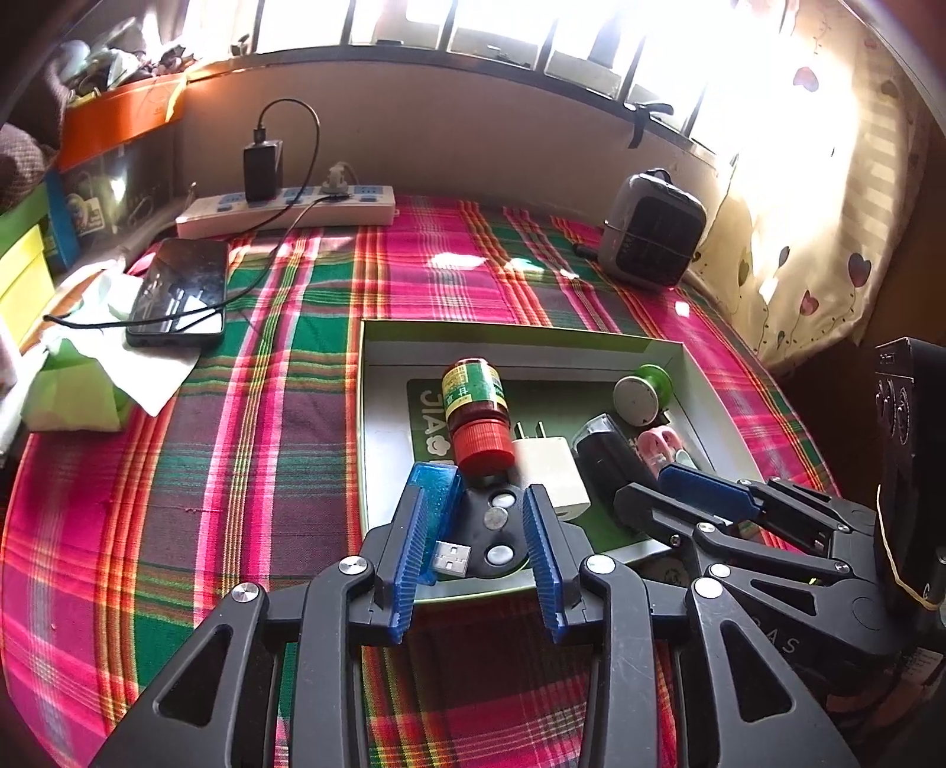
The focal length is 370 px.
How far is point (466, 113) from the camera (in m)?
0.388
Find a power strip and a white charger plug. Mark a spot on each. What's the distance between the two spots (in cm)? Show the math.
Power strip: at (224, 214), depth ~ 28.0 cm
White charger plug: at (543, 459), depth ~ 17.4 cm
Gap in the image plane ~ 36.9 cm
Depth gap = 28.0 - 17.4 = 10.6 cm
Total distance = sqrt(gap in the image plane**2 + depth gap**2) = sqrt(36.9**2 + 10.6**2) = 38.4 cm
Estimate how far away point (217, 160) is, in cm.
35.0
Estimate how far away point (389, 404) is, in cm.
19.9
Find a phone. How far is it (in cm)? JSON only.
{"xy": [185, 278], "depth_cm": 20.9}
